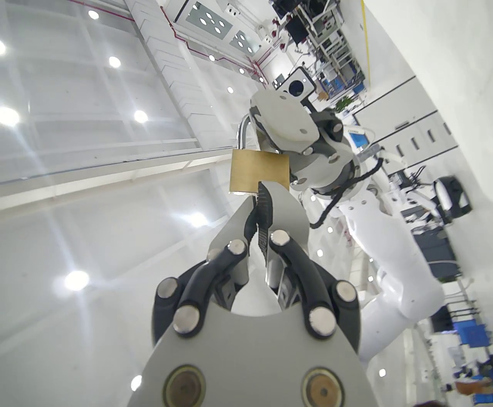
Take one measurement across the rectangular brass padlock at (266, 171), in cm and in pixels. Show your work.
True span ~ 4.6 cm
Edges: (230, 170), (289, 173)
Span in pixels = sqrt((289 - 230)**2 + (173 - 170)**2) = 59 px
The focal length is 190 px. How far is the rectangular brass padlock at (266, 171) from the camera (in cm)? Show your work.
Distance from the camera = focal length * true span / span in pixels = 190 * 4.6 / 59 = 14.8 cm
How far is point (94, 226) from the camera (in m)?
2.300
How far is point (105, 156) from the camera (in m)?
3.062
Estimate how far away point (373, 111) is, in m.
1.740
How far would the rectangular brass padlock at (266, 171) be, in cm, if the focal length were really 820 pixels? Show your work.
Distance from the camera = focal length * true span / span in pixels = 820 * 4.6 / 59 = 63.9 cm
